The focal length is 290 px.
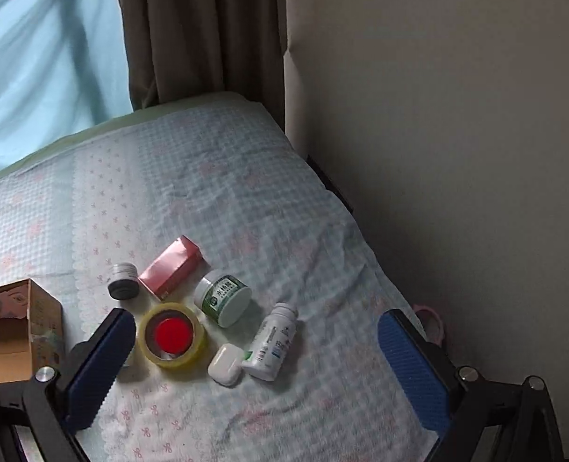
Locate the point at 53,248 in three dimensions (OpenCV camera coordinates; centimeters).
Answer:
(-46.7, 3.6, 44.3)

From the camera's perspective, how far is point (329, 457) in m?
0.292

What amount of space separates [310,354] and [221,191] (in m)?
0.343

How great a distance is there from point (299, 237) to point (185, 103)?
55.5 centimetres

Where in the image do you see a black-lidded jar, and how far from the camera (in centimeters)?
[123, 281], 38.4 centimeters

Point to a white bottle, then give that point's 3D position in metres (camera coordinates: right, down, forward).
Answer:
(271, 342), at (-0.015, 0.144, 0.353)

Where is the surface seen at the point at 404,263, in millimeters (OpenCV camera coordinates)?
(287, 77, 639)

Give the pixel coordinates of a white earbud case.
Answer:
(225, 364)

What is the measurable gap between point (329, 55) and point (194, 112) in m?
0.386

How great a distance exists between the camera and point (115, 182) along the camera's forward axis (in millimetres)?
551

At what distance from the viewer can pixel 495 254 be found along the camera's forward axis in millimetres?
388

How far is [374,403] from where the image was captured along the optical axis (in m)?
0.341

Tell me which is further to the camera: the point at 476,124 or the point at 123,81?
the point at 123,81

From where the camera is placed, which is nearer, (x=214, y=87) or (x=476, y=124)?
(x=476, y=124)

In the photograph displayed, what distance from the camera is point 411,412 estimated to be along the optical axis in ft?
1.077

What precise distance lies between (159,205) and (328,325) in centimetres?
38.2

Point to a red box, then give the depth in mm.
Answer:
(171, 269), 412 mm

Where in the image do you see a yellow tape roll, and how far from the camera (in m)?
(173, 339), 0.354 m

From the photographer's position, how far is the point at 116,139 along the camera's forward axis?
2.070ft

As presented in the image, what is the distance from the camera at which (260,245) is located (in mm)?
482

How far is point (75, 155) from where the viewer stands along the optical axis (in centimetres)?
59.5

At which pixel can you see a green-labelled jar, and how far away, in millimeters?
(223, 297), 367 millimeters

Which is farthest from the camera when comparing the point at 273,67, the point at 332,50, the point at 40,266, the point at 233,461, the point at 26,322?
the point at 273,67
